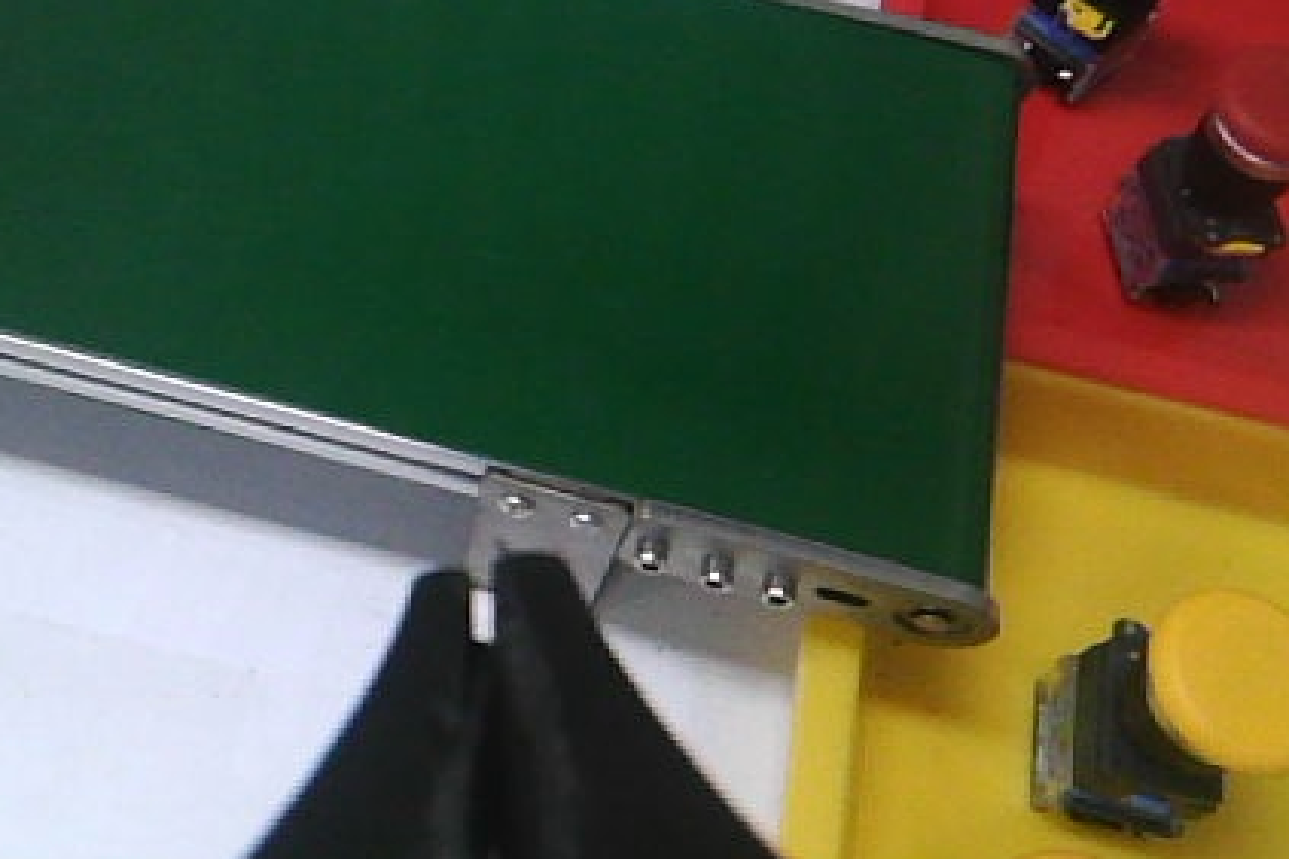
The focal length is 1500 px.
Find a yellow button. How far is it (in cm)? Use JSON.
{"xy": [1241, 680], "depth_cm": 30.5}
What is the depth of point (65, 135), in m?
0.357
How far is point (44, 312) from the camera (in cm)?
33.3
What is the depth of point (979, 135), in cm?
38.1
